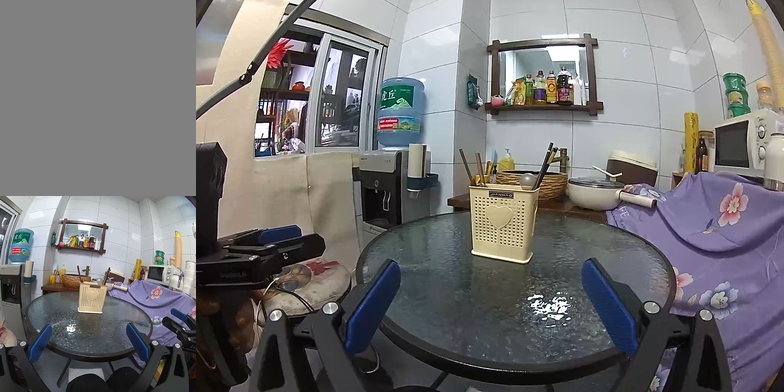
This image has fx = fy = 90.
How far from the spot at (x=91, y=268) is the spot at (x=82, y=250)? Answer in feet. 1.1
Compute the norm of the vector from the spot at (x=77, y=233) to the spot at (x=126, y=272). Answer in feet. 3.5
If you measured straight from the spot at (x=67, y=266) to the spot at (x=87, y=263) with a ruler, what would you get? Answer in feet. 1.1
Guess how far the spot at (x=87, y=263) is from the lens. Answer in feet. 4.6
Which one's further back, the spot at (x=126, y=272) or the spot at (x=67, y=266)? spot at (x=126, y=272)
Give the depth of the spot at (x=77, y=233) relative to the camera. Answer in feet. 4.1
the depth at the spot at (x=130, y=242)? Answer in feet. 4.8
